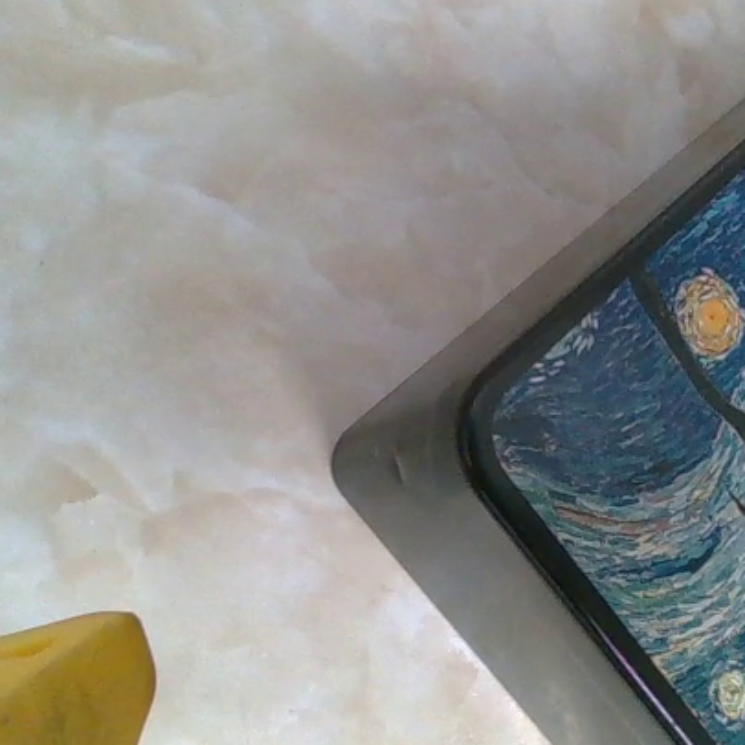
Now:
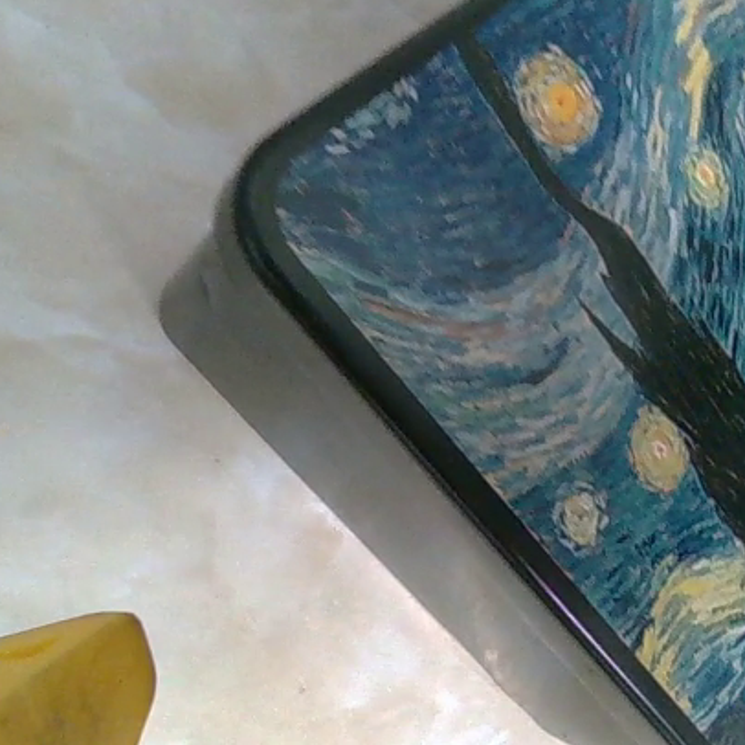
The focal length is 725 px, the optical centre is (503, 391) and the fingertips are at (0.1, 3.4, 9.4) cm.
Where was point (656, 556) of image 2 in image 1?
out of view
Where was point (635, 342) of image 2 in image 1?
out of view
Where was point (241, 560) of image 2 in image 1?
[389, 692]
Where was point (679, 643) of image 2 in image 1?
out of view
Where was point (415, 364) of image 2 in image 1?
[597, 560]
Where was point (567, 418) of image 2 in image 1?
[720, 601]
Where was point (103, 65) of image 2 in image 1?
[297, 253]
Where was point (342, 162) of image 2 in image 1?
[541, 389]
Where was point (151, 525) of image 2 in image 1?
[315, 658]
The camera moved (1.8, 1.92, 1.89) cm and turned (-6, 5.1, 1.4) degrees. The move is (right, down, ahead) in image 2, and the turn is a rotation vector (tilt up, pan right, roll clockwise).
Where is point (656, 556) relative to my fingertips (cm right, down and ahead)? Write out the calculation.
Same point in image 1: out of view, so can't triangulate
Depth by eye ~ 12.9 cm
Right of the camera = (x - centre x) * depth / focal length = (656 - 503) * 12.9 / 725 = 2.7 cm
Down from the camera = (y - centre y) * depth / focal length = (556 - 391) * 12.9 / 725 = 2.9 cm
From the fingertips = (right, down, depth) - fingertips = (2.7, 2.9, 12.9) - (0.1, 3.4, 9.4) = (2.6, -0.5, 3.5) cm
Between the fingers? no
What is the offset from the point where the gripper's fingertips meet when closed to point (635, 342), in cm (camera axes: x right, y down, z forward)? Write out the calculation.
Same point in image 1: out of view, so can't triangulate
Depth by eye ~ 12.9 cm
Right of the camera = (x - centre x) * depth / focal length = (635 - 503) * 12.9 / 725 = 2.3 cm
Down from the camera = (y - centre y) * depth / focal length = (342 - 391) * 12.9 / 725 = -0.9 cm
From the fingertips = (right, down, depth) - fingertips = (2.3, -0.9, 12.9) - (0.1, 3.4, 9.4) = (2.2, -4.3, 3.5) cm
Between the fingers? no
